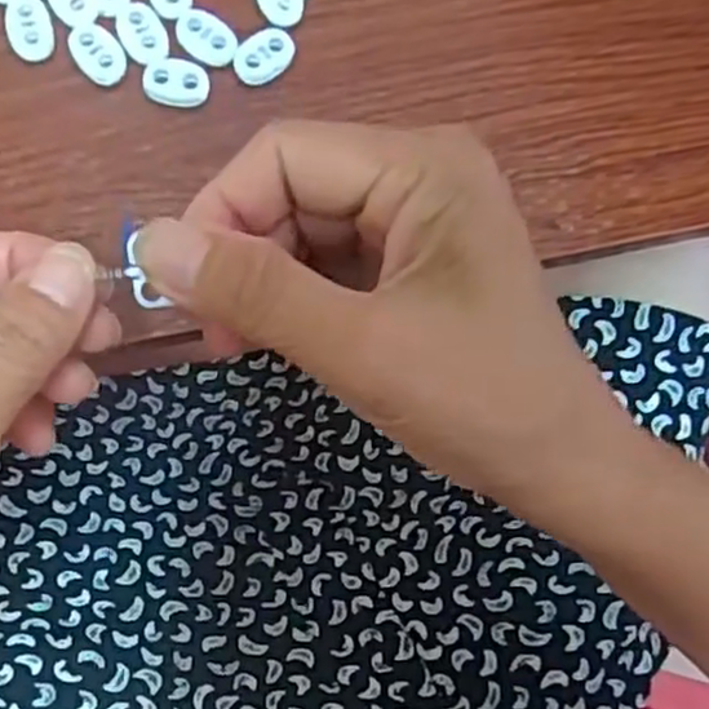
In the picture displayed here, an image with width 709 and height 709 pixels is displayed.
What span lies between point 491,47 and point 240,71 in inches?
3.70

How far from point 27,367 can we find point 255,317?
5.3 cm

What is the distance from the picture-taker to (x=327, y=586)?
0.410 m

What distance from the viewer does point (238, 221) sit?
0.222 metres

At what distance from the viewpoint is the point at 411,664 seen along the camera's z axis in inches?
15.21

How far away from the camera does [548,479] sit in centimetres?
21.0

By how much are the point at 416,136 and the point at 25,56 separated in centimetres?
17.1

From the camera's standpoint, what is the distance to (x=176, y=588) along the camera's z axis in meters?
0.406

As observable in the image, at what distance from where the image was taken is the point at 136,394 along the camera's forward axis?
1.544 ft

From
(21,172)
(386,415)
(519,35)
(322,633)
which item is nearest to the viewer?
(386,415)

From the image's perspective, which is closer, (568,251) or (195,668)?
(568,251)

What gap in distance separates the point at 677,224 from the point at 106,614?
0.289 meters

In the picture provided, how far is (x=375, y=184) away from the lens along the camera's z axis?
0.696 feet

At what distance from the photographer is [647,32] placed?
0.349 metres

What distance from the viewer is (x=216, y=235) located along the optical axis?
0.685ft

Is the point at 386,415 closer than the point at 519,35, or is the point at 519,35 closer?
the point at 386,415

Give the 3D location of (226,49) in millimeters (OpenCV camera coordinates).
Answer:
(-45, -106, 319)

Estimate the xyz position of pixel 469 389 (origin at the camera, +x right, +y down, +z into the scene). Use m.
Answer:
(0.026, 0.008, 0.200)

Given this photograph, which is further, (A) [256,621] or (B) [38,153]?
(A) [256,621]

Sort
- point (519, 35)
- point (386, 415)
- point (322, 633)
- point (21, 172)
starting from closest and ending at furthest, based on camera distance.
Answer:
point (386, 415), point (21, 172), point (519, 35), point (322, 633)

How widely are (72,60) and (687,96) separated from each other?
0.732 ft

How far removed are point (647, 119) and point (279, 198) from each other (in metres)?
0.179

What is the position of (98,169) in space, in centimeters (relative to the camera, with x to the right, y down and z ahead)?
(-9.1, -6.5, 31.4)
